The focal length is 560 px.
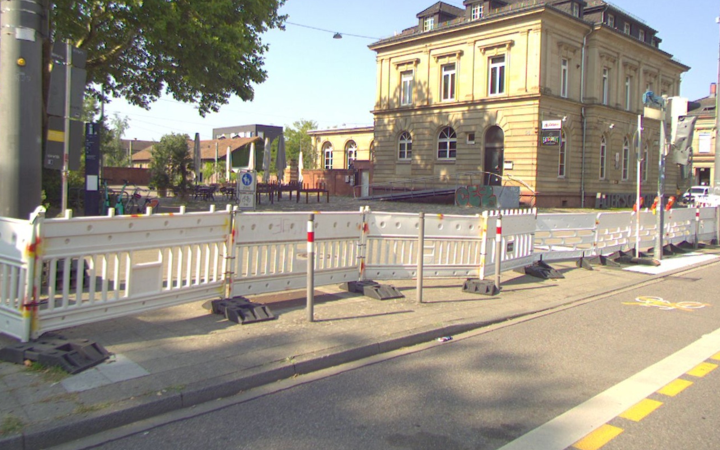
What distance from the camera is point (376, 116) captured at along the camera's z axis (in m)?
38.5

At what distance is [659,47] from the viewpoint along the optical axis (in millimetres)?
38252

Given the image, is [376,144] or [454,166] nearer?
[454,166]

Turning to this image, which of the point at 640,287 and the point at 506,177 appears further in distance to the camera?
the point at 506,177

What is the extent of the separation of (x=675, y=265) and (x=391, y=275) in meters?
6.89

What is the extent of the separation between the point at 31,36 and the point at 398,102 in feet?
106

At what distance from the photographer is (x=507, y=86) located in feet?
103

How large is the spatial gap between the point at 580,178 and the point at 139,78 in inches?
1015

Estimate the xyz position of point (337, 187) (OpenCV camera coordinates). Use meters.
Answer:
(-1.75, -2.79, 42.41)

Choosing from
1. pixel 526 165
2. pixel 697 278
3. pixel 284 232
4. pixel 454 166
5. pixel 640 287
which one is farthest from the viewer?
pixel 454 166

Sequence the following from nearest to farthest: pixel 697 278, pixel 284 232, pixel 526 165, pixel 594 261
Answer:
pixel 284 232 → pixel 697 278 → pixel 594 261 → pixel 526 165

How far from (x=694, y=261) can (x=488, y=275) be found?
5.50 meters

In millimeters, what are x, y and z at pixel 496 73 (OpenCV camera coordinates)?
(7724, -8394, 32374)

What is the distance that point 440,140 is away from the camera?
35.2m

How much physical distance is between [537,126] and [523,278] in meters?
22.5

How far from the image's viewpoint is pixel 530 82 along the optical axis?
30.5 meters

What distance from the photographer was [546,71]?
30.3 m

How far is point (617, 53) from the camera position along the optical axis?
113 ft

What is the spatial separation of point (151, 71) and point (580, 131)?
24.6m

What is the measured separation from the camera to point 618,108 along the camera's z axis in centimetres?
3513

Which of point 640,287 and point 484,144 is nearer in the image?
point 640,287

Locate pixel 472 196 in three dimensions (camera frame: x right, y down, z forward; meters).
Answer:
(6.12, -1.53, 31.24)

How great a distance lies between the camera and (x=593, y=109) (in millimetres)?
33362
